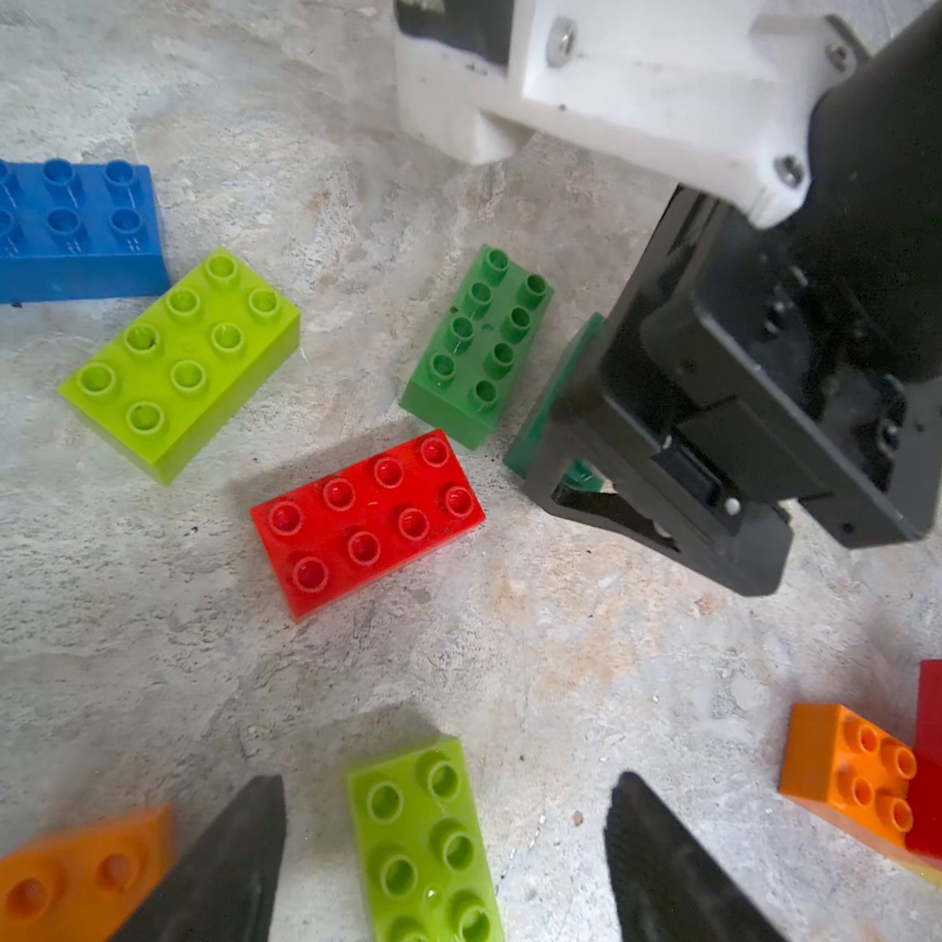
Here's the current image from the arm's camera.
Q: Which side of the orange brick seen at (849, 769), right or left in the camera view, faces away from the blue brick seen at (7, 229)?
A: right
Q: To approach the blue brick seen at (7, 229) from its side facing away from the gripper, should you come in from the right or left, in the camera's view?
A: left
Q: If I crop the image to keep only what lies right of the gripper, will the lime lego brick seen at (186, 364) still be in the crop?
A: no
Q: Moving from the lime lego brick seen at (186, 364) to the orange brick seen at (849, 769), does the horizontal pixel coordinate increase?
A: yes
